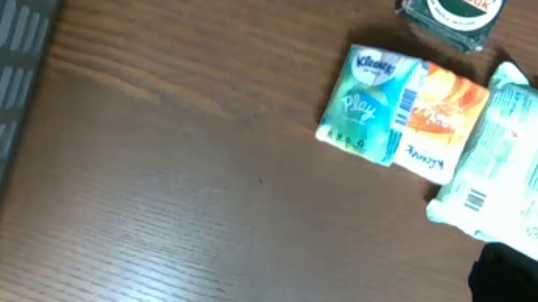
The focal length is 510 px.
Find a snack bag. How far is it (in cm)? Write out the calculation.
Location: (453, 98)
Opposite edges: (417, 171), (459, 76)
Apparent size = √((459 − 417)² + (171 − 76)²) = 104 px
Physical size ≈ 7.3 cm
Distance from the camera = focal length × physical size ÷ apparent size = 510 × 7.3 ÷ 104 = 35.8 cm
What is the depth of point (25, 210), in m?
0.38
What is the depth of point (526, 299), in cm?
7.5
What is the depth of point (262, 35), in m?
0.38
